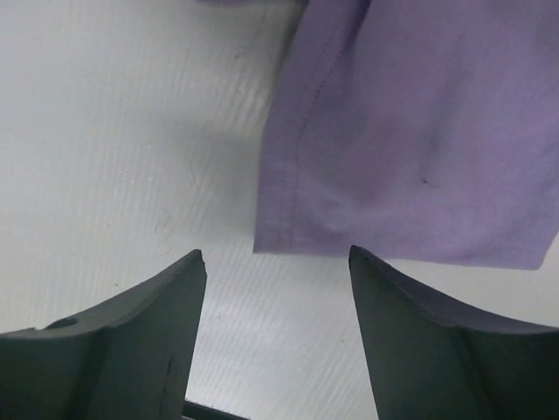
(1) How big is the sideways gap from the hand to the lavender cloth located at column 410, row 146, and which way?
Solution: 5.7 centimetres to the right
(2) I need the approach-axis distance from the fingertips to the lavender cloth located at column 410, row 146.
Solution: 3.2 centimetres
